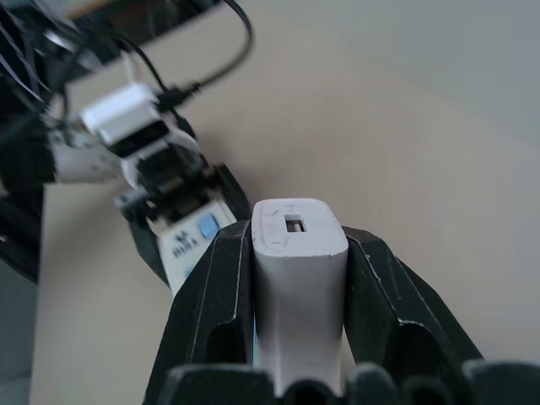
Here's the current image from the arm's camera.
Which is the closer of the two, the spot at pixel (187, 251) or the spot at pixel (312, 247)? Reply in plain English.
The spot at pixel (312, 247), it seems.

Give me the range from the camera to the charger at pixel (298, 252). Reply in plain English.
About 73 mm from the camera.

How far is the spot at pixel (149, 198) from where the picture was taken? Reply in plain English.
About 236 mm from the camera.

